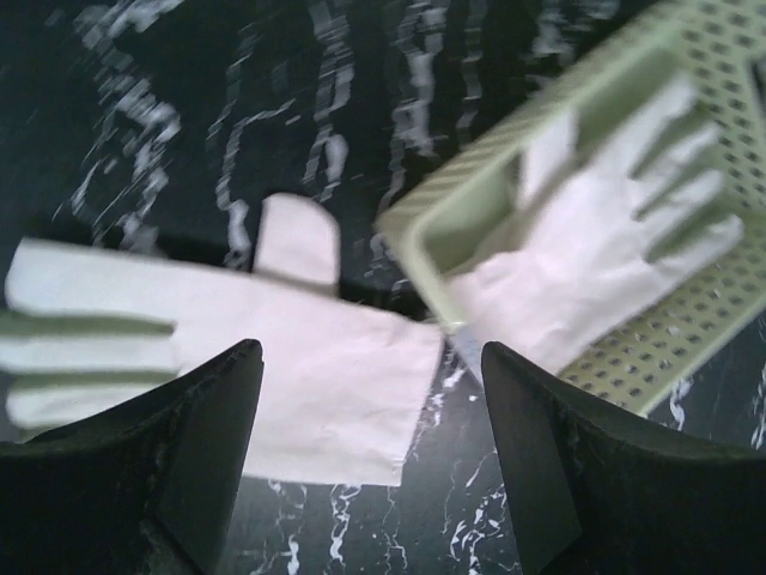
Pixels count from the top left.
Input: How far is the white glove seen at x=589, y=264 from the fingertips along the camera's axes (x right, y down, z forward)? Express x, y, z in metres as the signed offset from the fingertips to it.
Output: (0.160, -0.039, 0.195)
